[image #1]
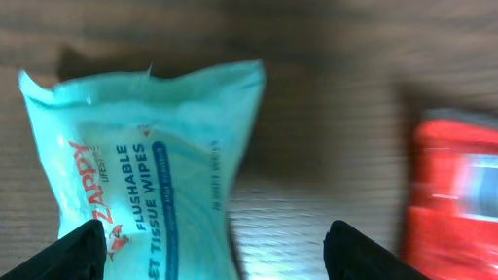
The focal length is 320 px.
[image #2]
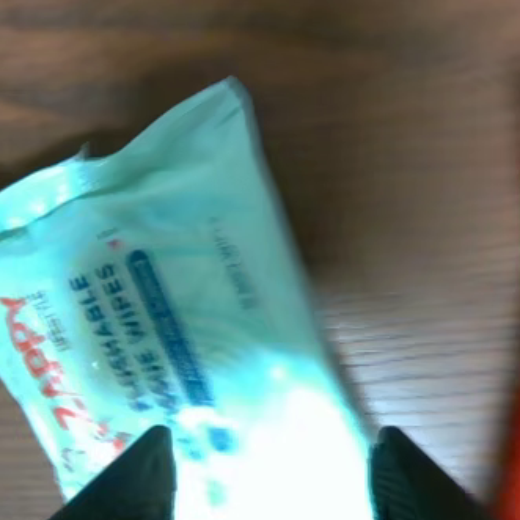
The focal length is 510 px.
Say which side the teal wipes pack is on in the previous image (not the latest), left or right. left
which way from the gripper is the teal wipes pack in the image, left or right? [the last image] left
